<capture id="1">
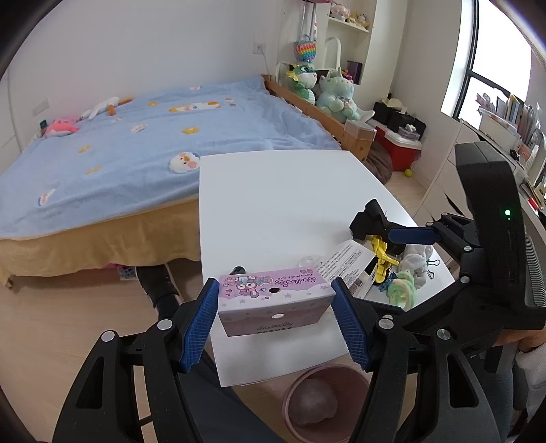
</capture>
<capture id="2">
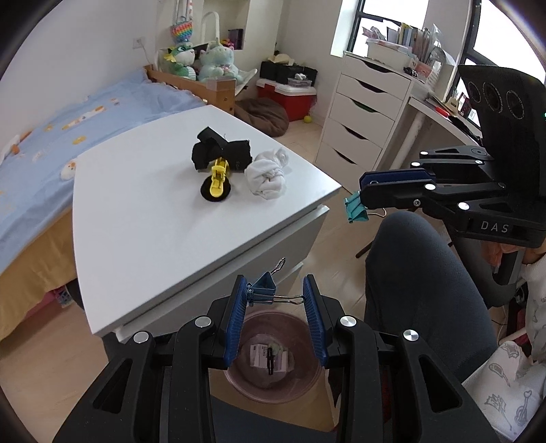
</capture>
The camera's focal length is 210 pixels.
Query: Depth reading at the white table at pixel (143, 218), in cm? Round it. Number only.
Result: 20
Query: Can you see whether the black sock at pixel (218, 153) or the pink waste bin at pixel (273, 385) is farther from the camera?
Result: pink waste bin
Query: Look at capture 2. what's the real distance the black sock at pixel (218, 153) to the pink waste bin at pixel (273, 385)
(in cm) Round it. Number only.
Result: 56
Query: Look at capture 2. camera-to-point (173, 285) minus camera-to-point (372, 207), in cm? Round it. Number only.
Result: 3
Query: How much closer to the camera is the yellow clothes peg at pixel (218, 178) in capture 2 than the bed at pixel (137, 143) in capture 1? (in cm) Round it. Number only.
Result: 37
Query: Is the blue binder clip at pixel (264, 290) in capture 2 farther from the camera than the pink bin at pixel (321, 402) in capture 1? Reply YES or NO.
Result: NO
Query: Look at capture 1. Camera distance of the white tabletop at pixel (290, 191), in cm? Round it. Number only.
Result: 33
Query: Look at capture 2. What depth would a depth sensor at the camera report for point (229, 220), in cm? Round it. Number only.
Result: 22
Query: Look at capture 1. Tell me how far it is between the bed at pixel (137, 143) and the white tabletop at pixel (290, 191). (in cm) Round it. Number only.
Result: 63
